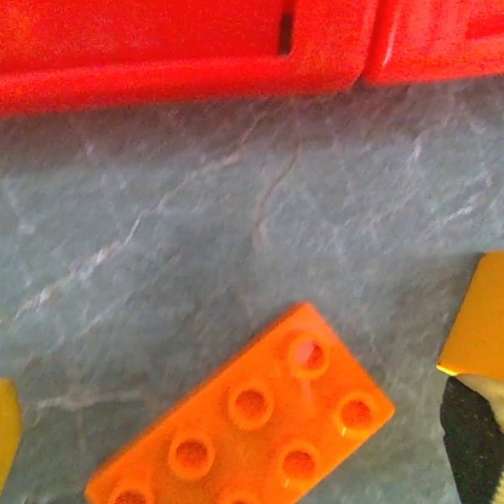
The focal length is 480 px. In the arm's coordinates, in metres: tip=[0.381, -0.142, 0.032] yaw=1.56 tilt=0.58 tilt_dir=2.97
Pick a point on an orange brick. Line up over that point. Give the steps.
Orange brick: pixel (267, 428)
Where the gripper would land: (219, 392)
Error right in the image ≈ 0.010 m
Error up in the image ≈ -0.008 m
Image right, in the arm's axes = (cos(yaw), sin(yaw)) = (cos(1.56), sin(1.56)) = (0.011, 1.000)
Image up, in the arm's axes = (-sin(yaw), cos(yaw)) = (-1.000, 0.011)
Move = error right · image right + error up · image up = 0.010 · (0.011, 1.000) + (-0.008) · (-1.000, 0.011) = (0.008, 0.010) m
Goal = tip + move = (0.381, -0.142) + (0.008, 0.010) = (0.389, -0.132) m
Length of the move = √(0.008² + 0.010²) = 0.013 m
Lined up already (within 0.02 m)? 0.013 < 0.02, so yes
